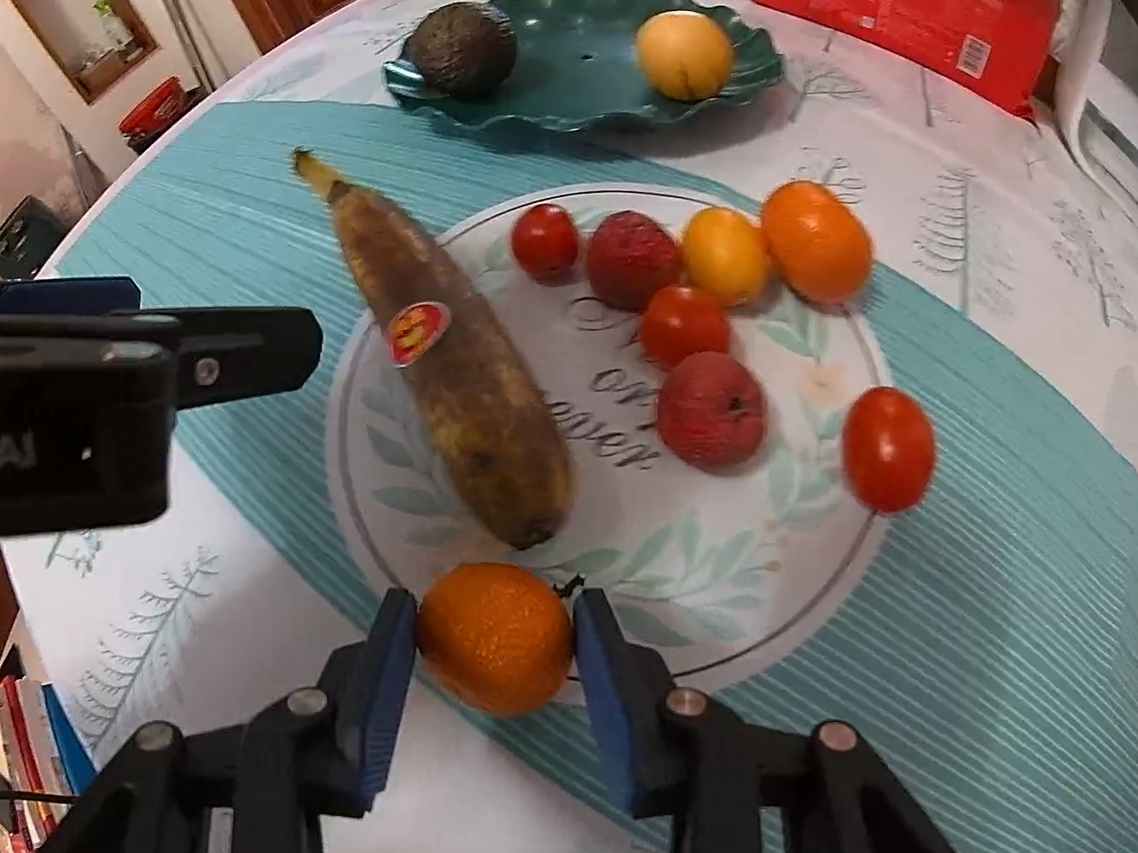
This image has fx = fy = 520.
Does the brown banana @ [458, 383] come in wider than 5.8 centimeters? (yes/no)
No.
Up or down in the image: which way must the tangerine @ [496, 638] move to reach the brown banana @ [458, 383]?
Up.
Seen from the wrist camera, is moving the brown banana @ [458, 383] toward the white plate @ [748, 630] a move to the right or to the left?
Right.
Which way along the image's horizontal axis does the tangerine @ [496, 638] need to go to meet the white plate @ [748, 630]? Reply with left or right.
Right.
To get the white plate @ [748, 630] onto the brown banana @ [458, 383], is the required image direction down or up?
Up.
